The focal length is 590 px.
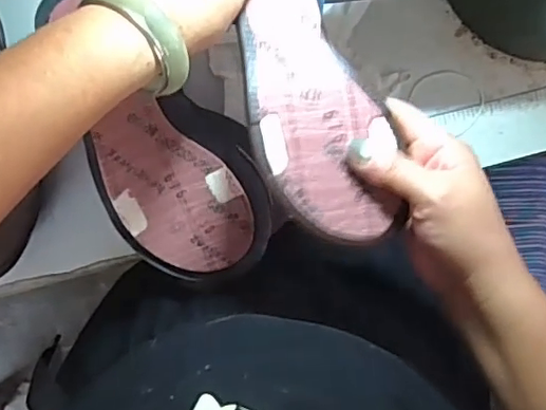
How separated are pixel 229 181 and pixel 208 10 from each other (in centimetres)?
17.9

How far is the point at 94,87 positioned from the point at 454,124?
1.354 ft

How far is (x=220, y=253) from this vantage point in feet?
1.584

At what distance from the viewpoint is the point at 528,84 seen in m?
0.594

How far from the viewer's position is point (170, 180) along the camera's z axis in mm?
462

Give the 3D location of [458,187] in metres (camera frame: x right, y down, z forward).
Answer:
(0.106, -0.011, 0.337)

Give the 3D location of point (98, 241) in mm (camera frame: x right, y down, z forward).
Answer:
(-163, 31, 575)

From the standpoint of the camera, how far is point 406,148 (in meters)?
0.368

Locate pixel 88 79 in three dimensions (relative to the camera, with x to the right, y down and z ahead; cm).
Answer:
(-8.6, -5.9, 27.3)

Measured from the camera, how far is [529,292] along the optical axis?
34.5 cm

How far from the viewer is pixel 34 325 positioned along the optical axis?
1.329 meters

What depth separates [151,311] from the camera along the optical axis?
518mm

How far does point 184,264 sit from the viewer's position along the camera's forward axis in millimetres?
483

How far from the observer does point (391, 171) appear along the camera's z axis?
34.7 centimetres

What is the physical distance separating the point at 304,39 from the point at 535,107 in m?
0.345

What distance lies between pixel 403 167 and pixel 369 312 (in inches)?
6.79
